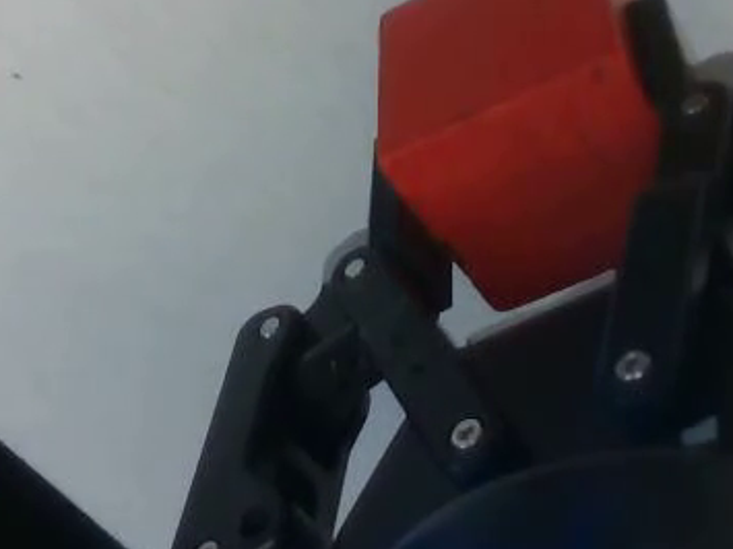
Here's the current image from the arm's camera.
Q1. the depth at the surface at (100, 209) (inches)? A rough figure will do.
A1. 19 inches

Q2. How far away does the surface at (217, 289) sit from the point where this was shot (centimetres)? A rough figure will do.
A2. 52 centimetres

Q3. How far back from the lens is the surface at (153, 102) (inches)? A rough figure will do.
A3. 18 inches

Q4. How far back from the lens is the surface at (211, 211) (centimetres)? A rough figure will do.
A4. 48 centimetres

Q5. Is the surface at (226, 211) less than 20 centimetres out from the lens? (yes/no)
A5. no

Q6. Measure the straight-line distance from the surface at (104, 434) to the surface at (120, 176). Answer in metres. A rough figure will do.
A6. 0.17 metres

